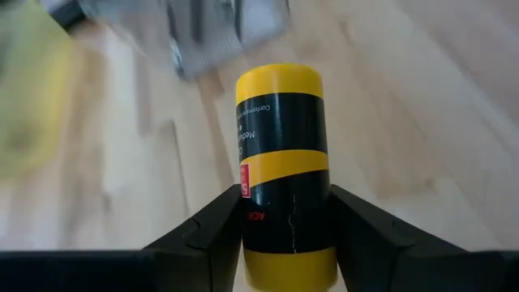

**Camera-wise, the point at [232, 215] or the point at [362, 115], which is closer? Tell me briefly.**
The point at [232, 215], by the look of it.

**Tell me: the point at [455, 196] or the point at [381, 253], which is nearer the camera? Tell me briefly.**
The point at [381, 253] is closer.

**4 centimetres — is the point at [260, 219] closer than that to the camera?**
no

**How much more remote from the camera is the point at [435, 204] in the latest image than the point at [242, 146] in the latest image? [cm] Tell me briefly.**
About 6 centimetres.

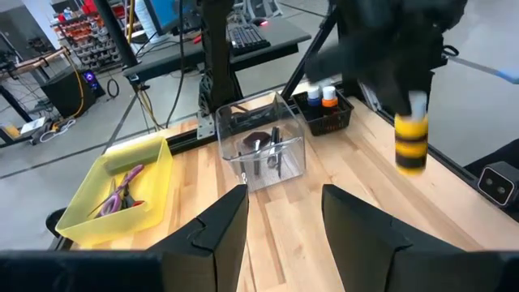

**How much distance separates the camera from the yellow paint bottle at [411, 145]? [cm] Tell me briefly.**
29 centimetres.

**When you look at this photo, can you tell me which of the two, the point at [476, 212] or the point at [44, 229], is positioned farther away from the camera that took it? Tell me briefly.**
The point at [44, 229] is the farther one.

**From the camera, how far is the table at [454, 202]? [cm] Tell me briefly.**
Looks like 39 centimetres.

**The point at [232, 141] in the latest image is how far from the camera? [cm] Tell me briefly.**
67 centimetres from the camera.

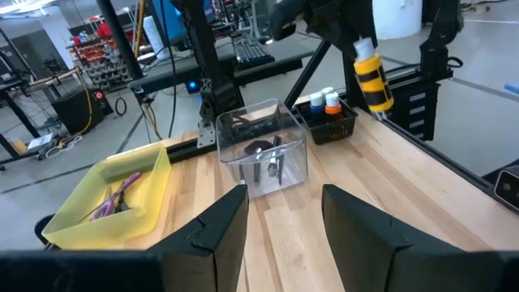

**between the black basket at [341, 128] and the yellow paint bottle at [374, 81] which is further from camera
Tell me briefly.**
The black basket, it's more distant.

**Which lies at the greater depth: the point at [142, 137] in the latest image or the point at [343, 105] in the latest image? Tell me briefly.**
Probably the point at [142, 137] in the latest image.

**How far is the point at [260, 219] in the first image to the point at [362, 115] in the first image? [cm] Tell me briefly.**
Just about 14 centimetres.

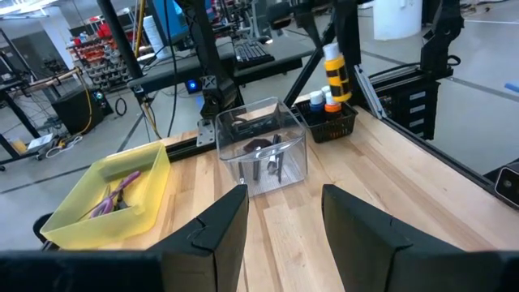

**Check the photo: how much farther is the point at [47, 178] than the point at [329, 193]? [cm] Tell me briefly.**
Something like 300 centimetres.

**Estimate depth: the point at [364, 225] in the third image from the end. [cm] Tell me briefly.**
7 centimetres or so.

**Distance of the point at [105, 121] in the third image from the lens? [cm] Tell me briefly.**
That's 444 centimetres.

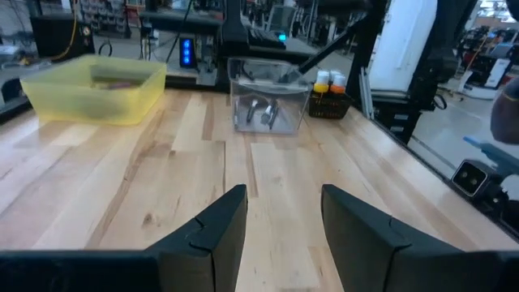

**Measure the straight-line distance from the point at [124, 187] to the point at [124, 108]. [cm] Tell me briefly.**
I get 19 centimetres.

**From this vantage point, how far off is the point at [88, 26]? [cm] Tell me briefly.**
That's 426 centimetres.

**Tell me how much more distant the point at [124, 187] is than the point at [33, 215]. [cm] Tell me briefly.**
Depth difference is 5 centimetres.

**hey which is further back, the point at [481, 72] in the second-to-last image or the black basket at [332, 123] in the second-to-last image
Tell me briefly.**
the point at [481, 72] in the second-to-last image

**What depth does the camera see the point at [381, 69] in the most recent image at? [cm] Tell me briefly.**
Somewhere near 391 centimetres.

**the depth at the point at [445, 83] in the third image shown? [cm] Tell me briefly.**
Approximately 254 centimetres.

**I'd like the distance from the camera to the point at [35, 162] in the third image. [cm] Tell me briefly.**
360 centimetres.

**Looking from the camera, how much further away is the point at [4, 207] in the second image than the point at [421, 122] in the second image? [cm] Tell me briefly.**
That's about 222 centimetres.

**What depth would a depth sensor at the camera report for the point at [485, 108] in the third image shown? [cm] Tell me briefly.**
Close to 202 centimetres.

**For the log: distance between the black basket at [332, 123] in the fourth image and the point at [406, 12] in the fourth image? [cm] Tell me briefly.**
About 415 centimetres.

